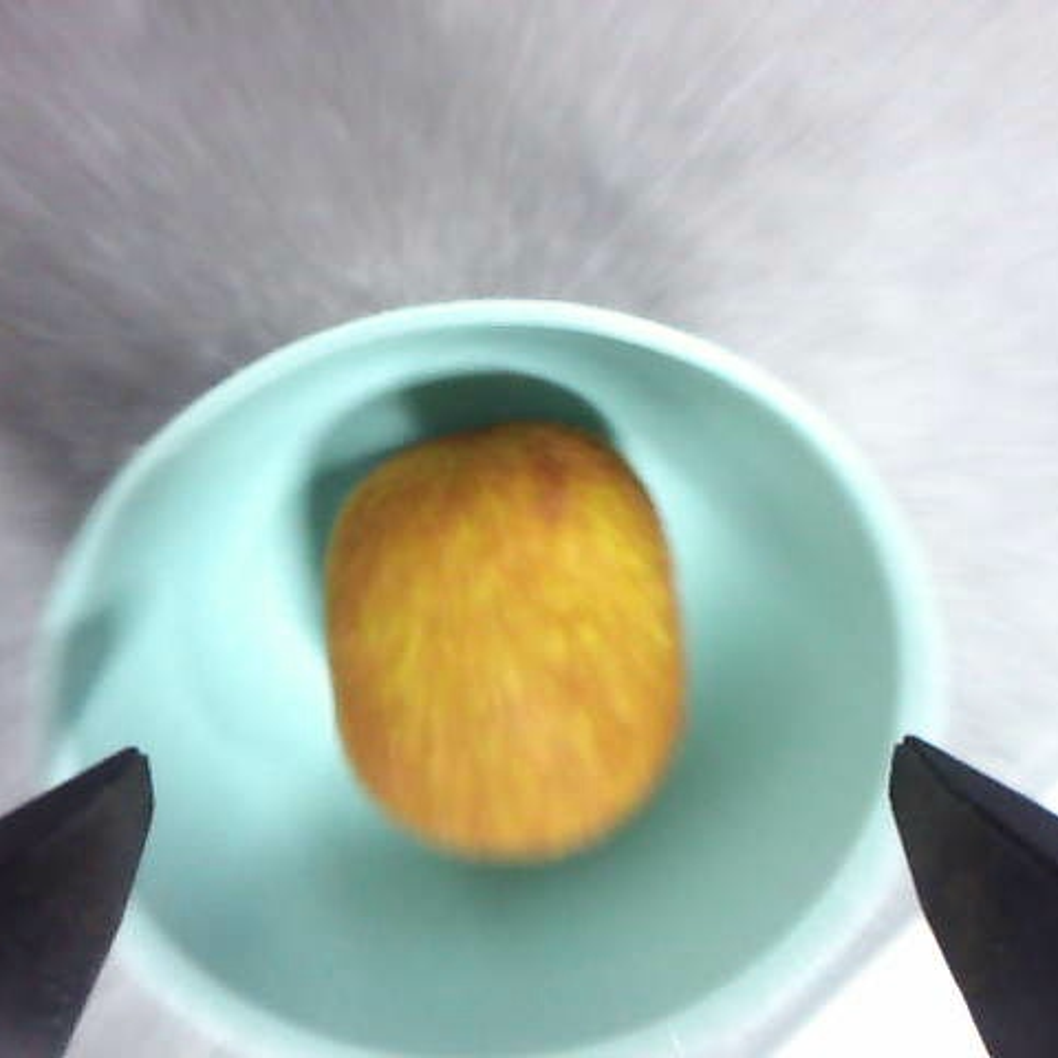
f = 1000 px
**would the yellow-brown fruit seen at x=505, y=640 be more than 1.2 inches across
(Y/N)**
Y

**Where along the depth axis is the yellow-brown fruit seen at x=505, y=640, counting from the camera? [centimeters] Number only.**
14.6

